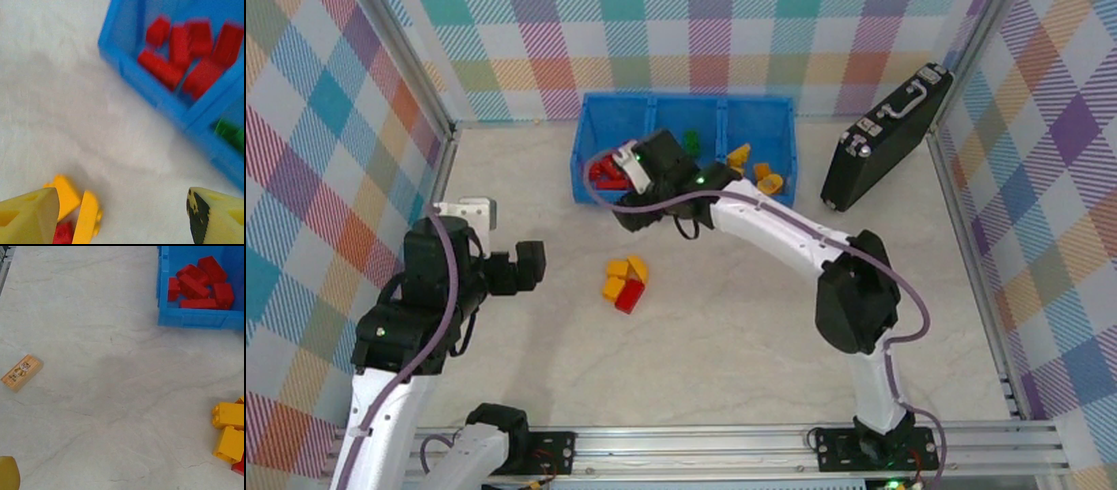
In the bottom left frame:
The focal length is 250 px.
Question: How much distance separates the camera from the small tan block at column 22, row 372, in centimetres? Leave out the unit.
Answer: 40.1

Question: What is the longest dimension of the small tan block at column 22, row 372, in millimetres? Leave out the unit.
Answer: 63

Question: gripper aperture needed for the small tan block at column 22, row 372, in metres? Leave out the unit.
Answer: 0.032

